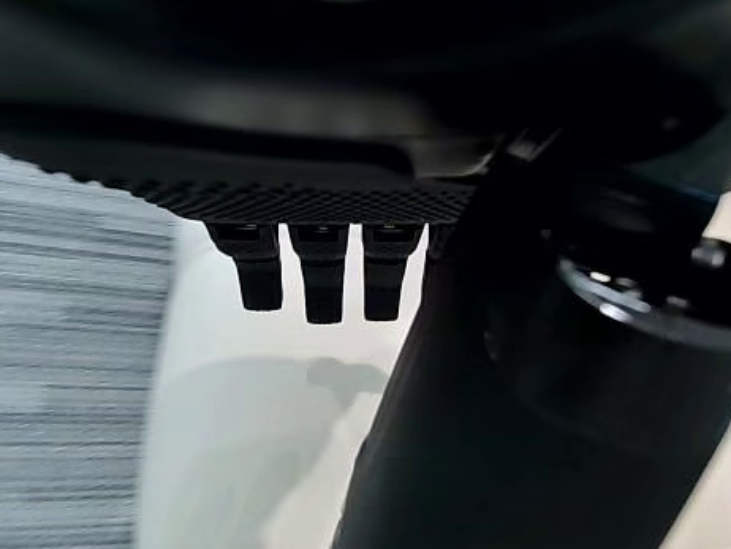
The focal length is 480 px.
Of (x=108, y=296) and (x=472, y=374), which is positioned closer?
(x=472, y=374)

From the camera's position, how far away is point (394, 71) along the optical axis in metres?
0.055

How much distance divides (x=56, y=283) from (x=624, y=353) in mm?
902

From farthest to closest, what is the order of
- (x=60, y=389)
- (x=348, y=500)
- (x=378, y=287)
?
(x=60, y=389)
(x=378, y=287)
(x=348, y=500)

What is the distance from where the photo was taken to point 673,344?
0.058 metres

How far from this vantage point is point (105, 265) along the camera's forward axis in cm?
81.2

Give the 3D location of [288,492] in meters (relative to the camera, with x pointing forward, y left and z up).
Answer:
(0.248, 0.039, -0.113)

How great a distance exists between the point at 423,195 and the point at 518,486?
46 mm

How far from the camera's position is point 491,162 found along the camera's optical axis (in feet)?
0.209

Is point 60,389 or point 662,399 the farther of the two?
point 60,389

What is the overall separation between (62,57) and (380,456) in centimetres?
8.2

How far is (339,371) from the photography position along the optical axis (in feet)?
0.923

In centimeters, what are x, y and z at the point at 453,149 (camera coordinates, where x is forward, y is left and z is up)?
(6.2, -1.1, 1.6)

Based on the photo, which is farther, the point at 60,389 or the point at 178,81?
the point at 60,389

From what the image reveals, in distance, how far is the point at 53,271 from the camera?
2.597 ft

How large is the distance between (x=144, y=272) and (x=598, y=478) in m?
0.856

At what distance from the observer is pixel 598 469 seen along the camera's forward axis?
6.6 cm

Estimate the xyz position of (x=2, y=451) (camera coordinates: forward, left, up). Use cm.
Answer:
(66.5, 50.1, -24.5)

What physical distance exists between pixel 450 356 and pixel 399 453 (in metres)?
0.024

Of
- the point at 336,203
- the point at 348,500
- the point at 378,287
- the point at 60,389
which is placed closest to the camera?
the point at 336,203

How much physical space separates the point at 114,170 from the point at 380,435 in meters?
0.069

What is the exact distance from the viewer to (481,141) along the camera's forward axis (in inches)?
2.39

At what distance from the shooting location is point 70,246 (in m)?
0.817
